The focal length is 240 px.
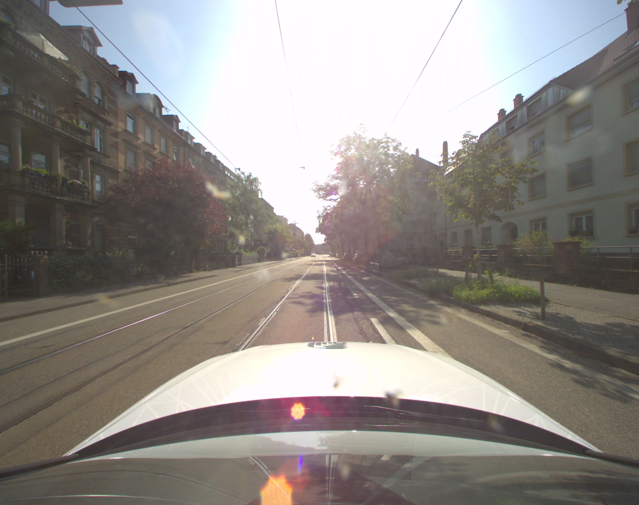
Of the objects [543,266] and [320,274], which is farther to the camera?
[320,274]

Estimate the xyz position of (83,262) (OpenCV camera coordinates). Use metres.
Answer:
(-10.84, 0.50, 10.79)

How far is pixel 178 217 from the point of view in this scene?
16891mm

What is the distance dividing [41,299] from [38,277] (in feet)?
3.93

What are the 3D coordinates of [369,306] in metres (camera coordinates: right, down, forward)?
(1.28, 1.52, 6.70)

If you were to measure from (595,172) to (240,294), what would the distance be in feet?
64.0

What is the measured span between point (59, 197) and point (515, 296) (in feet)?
71.5

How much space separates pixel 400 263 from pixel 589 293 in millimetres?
9589

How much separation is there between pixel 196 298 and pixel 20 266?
6.98 metres

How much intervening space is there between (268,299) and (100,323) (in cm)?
407

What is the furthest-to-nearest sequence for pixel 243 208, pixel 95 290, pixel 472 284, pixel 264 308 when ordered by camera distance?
pixel 243 208 → pixel 95 290 → pixel 472 284 → pixel 264 308

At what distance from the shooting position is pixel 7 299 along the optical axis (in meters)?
8.22

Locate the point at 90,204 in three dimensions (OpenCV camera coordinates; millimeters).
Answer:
(-14972, -2951, 15309)

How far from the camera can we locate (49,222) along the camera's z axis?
14849mm

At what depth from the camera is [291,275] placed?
54.4 feet

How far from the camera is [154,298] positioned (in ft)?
28.4

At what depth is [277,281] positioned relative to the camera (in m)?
13.2

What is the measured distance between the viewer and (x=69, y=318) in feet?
19.9

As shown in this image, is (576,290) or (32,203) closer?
(576,290)

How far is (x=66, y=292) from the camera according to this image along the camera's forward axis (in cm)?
1006

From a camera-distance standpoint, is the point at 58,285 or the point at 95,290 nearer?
the point at 58,285

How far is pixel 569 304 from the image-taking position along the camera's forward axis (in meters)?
6.05

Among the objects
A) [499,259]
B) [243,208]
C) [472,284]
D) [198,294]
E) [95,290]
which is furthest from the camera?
[243,208]
